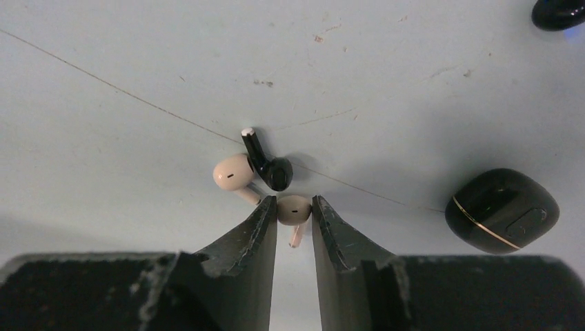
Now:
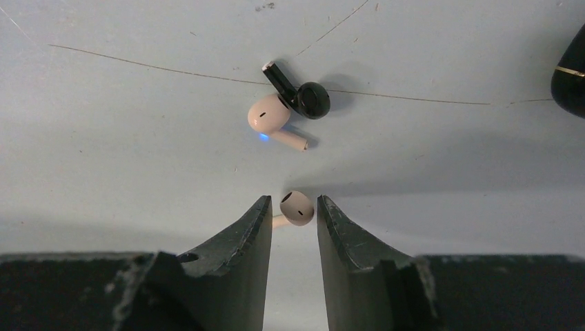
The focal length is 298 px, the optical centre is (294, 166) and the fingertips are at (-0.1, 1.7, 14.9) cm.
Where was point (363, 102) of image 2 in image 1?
[317, 180]
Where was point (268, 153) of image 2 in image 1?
[217, 194]
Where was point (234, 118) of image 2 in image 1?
[195, 161]
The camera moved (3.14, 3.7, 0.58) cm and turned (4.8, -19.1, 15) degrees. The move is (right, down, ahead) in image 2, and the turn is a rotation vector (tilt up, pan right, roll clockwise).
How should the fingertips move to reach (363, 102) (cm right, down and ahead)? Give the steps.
Same point in image 1: (317, 180)
Lens distortion: small
Corrected for the turn = (317, 180) rotated by (-4.8, 19.1, -15) degrees = (430, 187)
Parallax in y = 187 - 102 = 85 px
Pixels from centre = 187 - 166 = 21 px
Depth = (focal length * move down - pixels from centre * move ahead) / parallax = (298 * 3.7 - 21 * 0.58) / 85 = (1102.6 - 12.18) / 85 = 1090.42 / 85 = 12.8 cm
Right of the camera = (x - centre x) * depth / focal length = (363 - 294) * 12.8 / 298 = 3.0 cm
Down from the camera = (y - centre y) * depth / focal length = (102 - 166) * 12.8 / 298 = -2.7 cm
Offset = (right, down, depth) - fingertips = (3.0, -2.7, 12.8) - (-0.1, 1.7, 14.9) = (3.1, -4.4, -2.1) cm
If I closed now, would that point be between the fingertips? no
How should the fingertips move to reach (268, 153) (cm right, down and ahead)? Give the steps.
Same point in image 1: (217, 194)
Lens distortion: small
Corrected for the turn = (217, 194) rotated by (-4.8, 19.1, -15) degrees = (330, 224)
Parallax in y = 224 - 153 = 71 px
Pixels from centre = 224 - 166 = 58 px
Depth = (focal length * move down - pixels from centre * move ahead) / parallax = (298 * 3.7 - 58 * 0.58) / 71 = (1102.6 - 33.64) / 71 = 1068.96 / 71 = 15.1 cm
Right of the camera = (x - centre x) * depth / focal length = (268 - 294) * 15.1 / 298 = -1.3 cm
Down from the camera = (y - centre y) * depth / focal length = (153 - 166) * 15.1 / 298 = -0.7 cm
Offset = (right, down, depth) - fingertips = (-1.3, -0.7, 15.1) - (-0.1, 1.7, 14.9) = (-1.2, -2.4, 0.2) cm
If I closed now, would that point be between the fingertips? no
